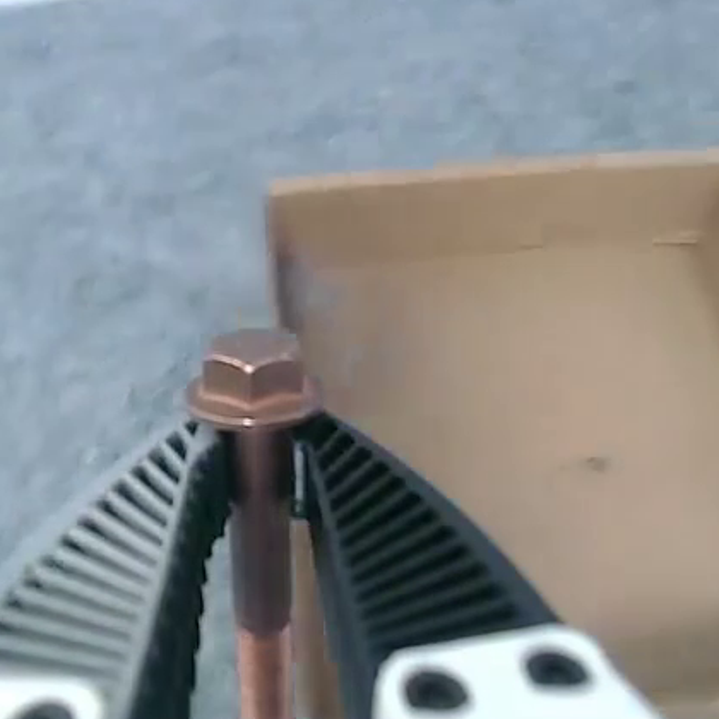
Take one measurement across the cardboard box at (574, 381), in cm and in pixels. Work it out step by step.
Physical size ≈ 13.9 cm
Edge pixels: (557, 160), (595, 634)
Size in pixels = √((595 − 557)² + (634 − 160)²) = 476 px
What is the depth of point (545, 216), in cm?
26.0
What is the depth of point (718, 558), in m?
0.217
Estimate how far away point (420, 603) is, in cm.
8.4
